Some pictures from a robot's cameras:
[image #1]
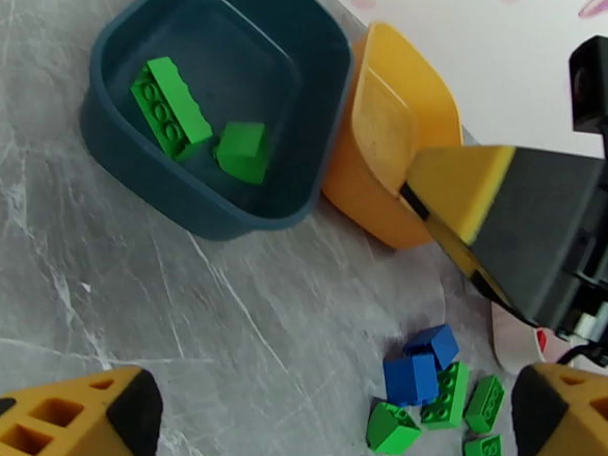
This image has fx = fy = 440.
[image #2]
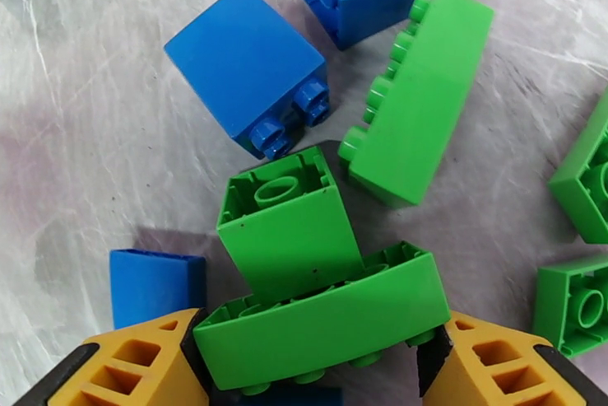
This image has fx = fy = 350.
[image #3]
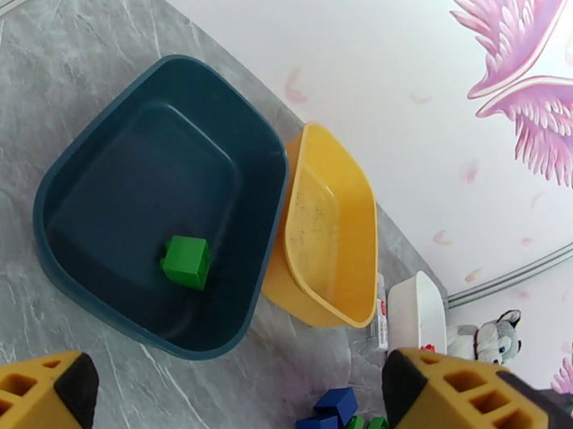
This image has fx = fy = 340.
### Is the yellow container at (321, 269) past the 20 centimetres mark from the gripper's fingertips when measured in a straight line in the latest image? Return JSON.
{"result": true}

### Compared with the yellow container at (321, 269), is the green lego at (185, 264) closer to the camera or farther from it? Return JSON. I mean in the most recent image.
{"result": "closer"}

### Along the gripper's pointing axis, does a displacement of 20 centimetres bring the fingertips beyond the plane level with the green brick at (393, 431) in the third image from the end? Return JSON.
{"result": true}

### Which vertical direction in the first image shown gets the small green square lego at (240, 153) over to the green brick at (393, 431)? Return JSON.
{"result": "down"}

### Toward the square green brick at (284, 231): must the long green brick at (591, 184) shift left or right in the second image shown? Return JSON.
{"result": "left"}

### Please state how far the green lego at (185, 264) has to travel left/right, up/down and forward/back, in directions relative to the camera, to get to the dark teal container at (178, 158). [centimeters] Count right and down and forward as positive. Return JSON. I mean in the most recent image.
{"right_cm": -2, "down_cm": -9, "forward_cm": 7}

